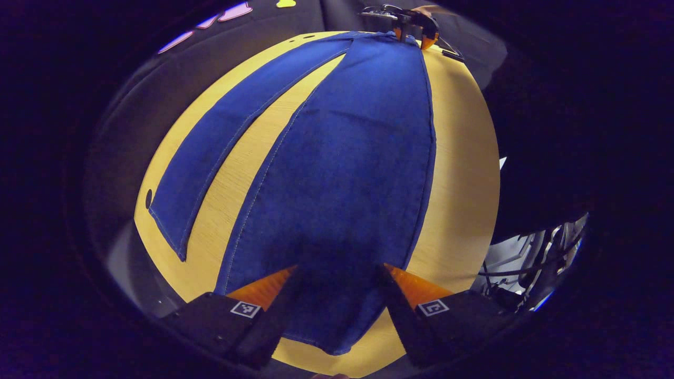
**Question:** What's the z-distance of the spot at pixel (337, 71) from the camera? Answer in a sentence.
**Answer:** Relative to the camera, the spot at pixel (337, 71) sits at a depth of 8.9 inches.

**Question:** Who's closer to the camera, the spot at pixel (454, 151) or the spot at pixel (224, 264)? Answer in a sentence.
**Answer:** Depth-wise, of the spot at pixel (454, 151) and the spot at pixel (224, 264), the nearer is the spot at pixel (224, 264).

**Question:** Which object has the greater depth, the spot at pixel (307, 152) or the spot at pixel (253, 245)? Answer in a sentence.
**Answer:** Between the spot at pixel (307, 152) and the spot at pixel (253, 245), the object deeper in the scene is the spot at pixel (307, 152).

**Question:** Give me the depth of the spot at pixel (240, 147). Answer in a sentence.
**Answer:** The estimated depth of the spot at pixel (240, 147) from the camera is 7.3 inches.

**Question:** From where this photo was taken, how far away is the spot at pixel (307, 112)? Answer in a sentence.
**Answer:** The estimated depth of the spot at pixel (307, 112) from the camera is 7.8 inches.

